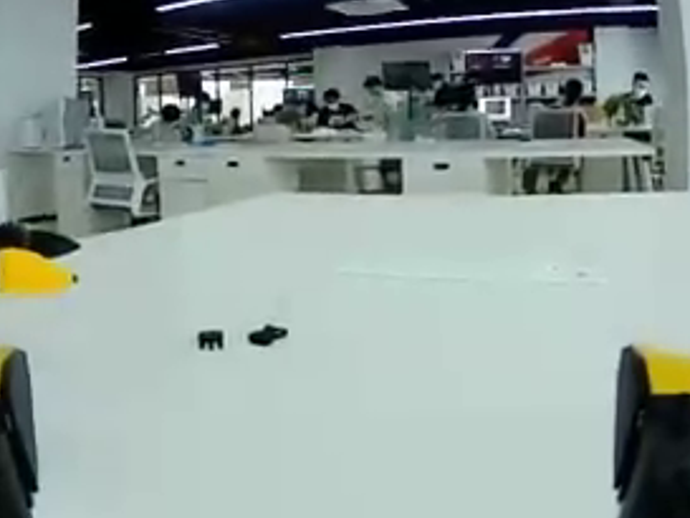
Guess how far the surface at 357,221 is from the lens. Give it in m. 0.927 m
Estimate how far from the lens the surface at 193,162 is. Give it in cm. 308.5 cm
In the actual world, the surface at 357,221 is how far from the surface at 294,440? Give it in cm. 65.7 cm
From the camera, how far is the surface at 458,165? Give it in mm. 2514 mm
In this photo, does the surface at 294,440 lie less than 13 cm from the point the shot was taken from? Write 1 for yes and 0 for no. 0
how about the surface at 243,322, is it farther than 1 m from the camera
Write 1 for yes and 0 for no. 0
